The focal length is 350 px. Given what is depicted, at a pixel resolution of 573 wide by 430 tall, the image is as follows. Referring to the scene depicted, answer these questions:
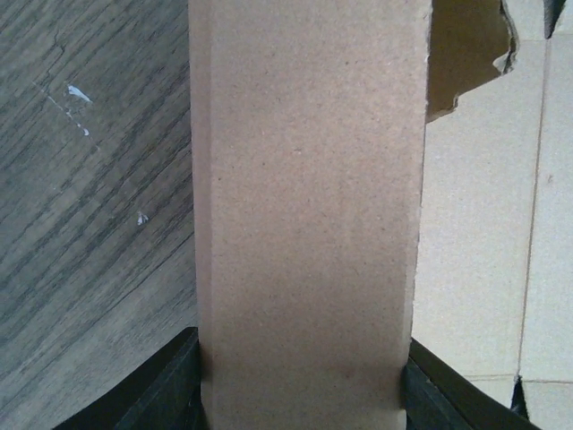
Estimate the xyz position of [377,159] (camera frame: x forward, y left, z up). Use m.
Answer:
(0.067, -0.017, 0.011)

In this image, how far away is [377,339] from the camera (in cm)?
7.1

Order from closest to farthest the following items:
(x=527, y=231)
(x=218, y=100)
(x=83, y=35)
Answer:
(x=218, y=100), (x=83, y=35), (x=527, y=231)

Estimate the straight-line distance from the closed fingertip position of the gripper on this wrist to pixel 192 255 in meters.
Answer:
0.091

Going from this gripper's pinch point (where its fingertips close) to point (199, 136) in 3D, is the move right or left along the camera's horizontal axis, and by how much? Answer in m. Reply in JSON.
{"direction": "left", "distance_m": 0.019}

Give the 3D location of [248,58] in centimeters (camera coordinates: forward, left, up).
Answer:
(6.6, 0.8, 3.0)

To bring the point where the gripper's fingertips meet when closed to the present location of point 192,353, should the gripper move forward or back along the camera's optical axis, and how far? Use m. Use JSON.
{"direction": "back", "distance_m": 0.019}

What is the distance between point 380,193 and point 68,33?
0.551ft

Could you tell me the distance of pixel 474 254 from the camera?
17.9 cm

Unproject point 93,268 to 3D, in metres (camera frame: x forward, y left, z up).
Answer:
(0.169, 0.095, -0.024)

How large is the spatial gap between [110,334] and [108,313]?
1.1 centimetres

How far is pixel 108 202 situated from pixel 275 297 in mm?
128

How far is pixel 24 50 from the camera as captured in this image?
15.7 cm

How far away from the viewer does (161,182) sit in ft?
0.546

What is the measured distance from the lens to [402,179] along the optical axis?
6.7cm

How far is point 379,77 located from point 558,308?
0.190 metres

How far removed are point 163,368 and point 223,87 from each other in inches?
2.18

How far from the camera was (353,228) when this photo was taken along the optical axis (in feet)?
0.226

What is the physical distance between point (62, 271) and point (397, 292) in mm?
165

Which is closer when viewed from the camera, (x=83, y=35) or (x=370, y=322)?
(x=370, y=322)

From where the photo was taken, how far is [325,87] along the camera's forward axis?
2.59 inches

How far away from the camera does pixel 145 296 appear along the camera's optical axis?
0.172 meters

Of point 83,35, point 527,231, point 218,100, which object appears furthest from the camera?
point 527,231

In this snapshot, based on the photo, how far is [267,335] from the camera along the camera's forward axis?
7.2cm

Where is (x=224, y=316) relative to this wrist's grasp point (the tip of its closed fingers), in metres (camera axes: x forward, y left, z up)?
(-0.022, 0.014, 0.014)

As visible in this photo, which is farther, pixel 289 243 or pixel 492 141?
pixel 492 141
